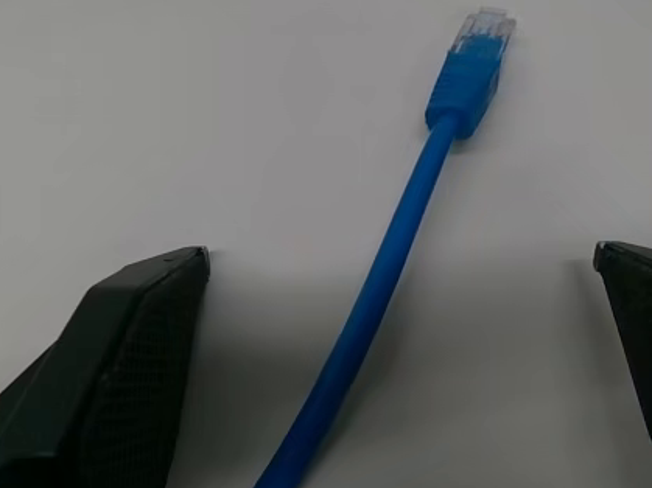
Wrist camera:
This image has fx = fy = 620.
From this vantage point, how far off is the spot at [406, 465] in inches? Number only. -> 3.7
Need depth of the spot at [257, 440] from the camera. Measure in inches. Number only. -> 3.6
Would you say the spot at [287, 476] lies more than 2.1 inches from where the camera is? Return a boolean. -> True
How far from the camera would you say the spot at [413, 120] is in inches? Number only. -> 5.0
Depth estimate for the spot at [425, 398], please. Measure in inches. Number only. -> 3.9
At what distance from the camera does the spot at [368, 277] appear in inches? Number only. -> 3.9
